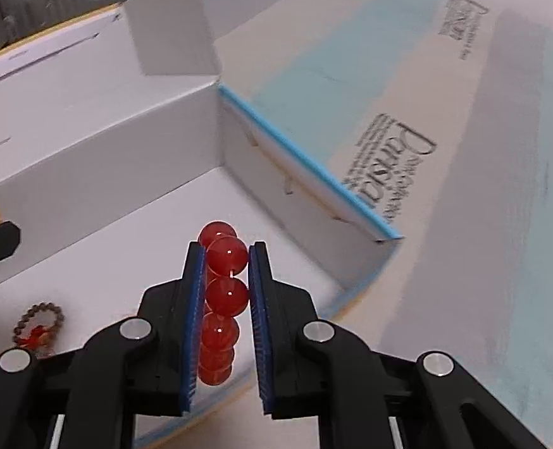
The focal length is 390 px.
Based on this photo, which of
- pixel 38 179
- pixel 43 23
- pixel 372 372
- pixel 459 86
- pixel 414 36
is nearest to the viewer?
pixel 372 372

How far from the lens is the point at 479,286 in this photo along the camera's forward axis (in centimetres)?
40.4

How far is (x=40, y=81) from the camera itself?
42.8 centimetres

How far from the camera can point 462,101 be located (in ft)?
1.991

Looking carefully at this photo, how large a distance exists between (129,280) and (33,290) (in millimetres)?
104

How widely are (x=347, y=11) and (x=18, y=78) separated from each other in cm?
65.4

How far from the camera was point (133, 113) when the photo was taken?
321 millimetres

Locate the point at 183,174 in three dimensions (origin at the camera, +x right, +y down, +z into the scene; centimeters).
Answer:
(-10.1, -5.4, 41.5)

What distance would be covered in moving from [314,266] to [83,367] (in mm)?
331

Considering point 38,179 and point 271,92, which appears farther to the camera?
point 271,92

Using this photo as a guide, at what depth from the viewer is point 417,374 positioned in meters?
0.069

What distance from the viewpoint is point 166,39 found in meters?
0.403

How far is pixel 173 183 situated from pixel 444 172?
35.6 cm

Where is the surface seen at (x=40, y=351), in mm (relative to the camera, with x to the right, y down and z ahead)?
(-209, 126, 297)

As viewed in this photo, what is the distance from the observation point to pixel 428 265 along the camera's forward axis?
41.3 cm

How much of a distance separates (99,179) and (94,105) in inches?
7.67

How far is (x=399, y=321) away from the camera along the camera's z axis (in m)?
0.369

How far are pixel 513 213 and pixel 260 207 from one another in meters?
0.355

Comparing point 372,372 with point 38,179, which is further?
point 38,179

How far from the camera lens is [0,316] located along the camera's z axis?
31.3cm

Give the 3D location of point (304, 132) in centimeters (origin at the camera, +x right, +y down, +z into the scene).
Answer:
(3.8, -12.2, 51.1)

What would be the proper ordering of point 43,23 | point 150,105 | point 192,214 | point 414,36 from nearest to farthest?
point 150,105 → point 192,214 → point 43,23 → point 414,36

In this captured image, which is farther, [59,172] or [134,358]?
[59,172]
